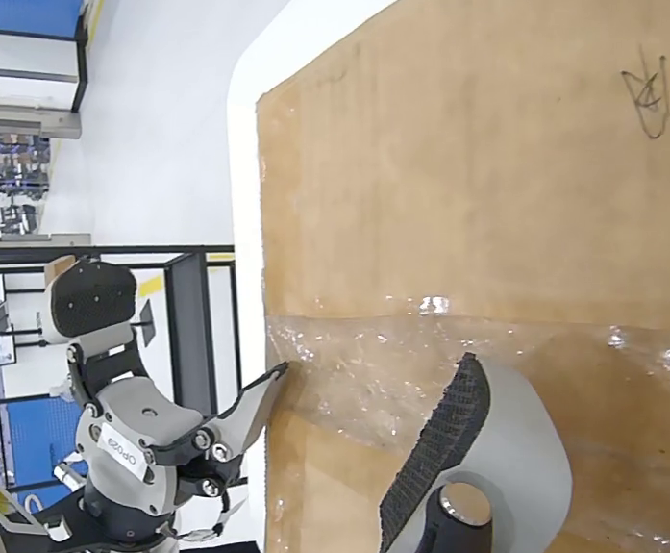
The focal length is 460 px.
Q: Is the point at x=464, y=69 nearer to the point the photo was taken from than the point at x=372, y=459? (yes/no)
A: Yes.
Q: What distance separates the point at x=351, y=71 from the camera (cm)?
A: Approx. 17.2 centimeters.
Q: Which one is less deep in the scene, the point at x=306, y=215 or the point at x=472, y=121?
A: The point at x=472, y=121.
Q: I need the actual distance from the point at x=472, y=121 to the point at x=508, y=231, not the on-screen one. Give it in cm.
A: Approx. 3.2 centimeters.
Q: Camera-to-point at x=290, y=424 range (cm)?
A: Approx. 20.1 centimeters.
Q: What depth would a depth sensor at the camera report for the point at x=508, y=231 (cm)?
A: Approx. 13.4 centimeters.
Q: Between the point at x=464, y=69 and the point at x=306, y=215, how far is it (cm)?
A: Approx. 7.5 centimeters.
